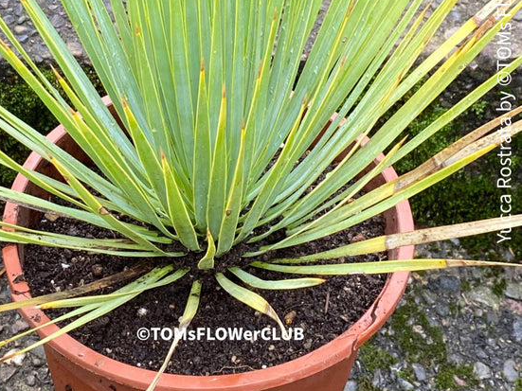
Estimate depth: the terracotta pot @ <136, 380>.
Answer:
71.8 cm.
